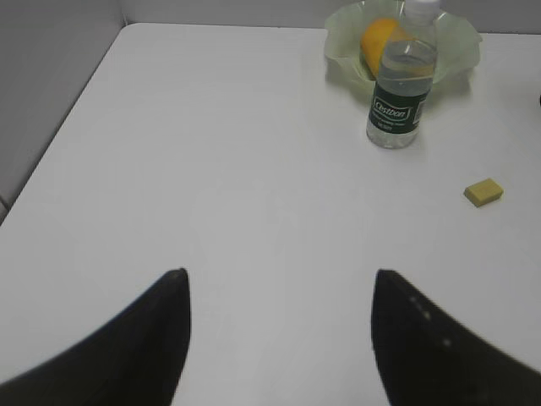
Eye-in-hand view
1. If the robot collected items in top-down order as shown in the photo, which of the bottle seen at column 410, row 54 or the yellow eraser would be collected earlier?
the bottle
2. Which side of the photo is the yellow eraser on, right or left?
right
